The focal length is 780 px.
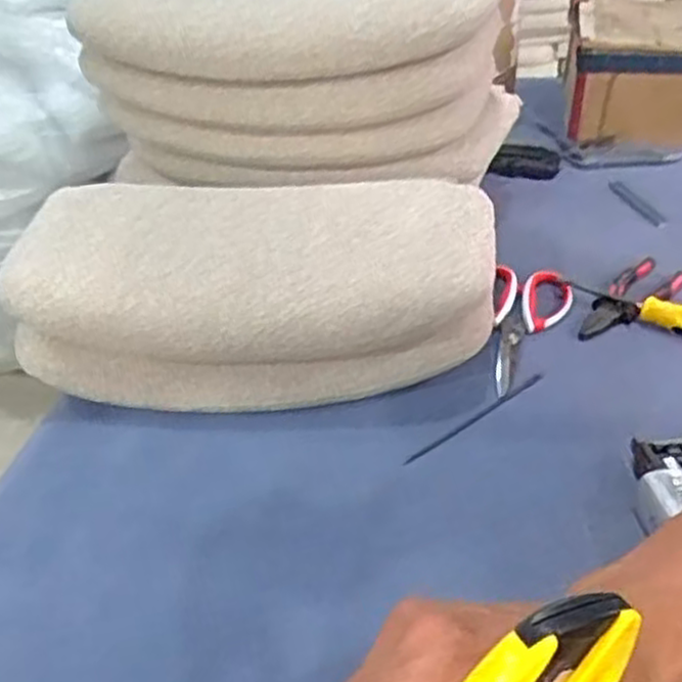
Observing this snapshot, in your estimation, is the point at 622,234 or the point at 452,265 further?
the point at 622,234

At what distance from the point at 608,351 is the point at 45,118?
1077mm

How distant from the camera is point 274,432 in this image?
2.246 ft

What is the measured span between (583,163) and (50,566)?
792 mm

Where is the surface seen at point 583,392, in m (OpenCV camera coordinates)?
(0.217, 0.046, 0.707)

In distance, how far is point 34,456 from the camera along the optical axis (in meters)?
0.688

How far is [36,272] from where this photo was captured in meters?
0.700

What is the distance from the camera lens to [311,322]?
641 millimetres

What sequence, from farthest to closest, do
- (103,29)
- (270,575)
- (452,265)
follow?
1. (103,29)
2. (452,265)
3. (270,575)

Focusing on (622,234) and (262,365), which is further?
(622,234)

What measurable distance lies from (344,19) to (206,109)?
19.9 cm

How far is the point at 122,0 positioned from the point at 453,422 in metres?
0.538

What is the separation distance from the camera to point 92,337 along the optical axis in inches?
26.66

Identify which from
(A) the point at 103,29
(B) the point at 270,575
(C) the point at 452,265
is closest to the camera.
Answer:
(B) the point at 270,575

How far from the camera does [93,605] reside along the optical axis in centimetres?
55.1

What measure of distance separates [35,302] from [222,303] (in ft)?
0.553

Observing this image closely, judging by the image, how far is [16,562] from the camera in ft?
1.893

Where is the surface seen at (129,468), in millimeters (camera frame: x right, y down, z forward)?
(-179, 108, 653)

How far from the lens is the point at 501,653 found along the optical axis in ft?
0.694

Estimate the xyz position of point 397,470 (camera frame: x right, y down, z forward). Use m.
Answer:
(0.046, 0.107, 0.644)

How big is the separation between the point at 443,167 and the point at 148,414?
1.288ft

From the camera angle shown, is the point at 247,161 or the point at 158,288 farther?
the point at 247,161

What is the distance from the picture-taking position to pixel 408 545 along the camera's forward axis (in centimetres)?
58.8
